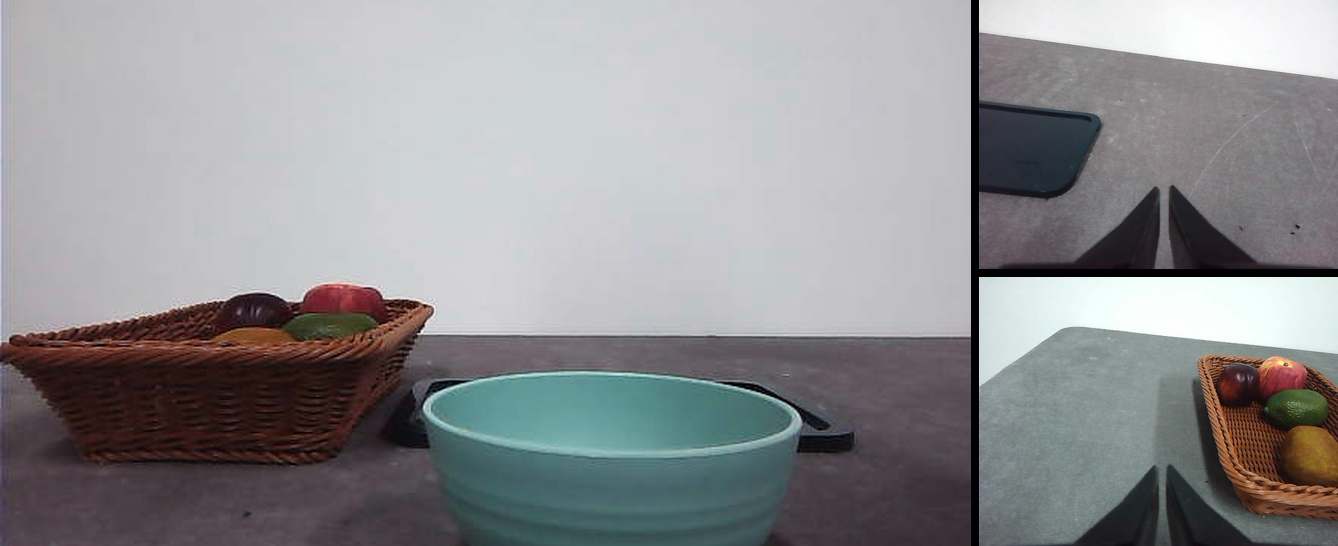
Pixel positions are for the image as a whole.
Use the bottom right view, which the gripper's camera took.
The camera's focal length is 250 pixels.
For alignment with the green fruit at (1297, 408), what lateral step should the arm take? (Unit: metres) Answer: right 0.169
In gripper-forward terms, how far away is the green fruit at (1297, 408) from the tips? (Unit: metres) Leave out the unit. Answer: 0.200
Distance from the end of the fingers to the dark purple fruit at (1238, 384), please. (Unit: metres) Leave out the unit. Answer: 0.270
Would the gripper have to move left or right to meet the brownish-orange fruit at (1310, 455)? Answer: right
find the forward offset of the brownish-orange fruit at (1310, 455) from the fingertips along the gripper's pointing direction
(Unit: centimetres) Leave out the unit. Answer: 10.7
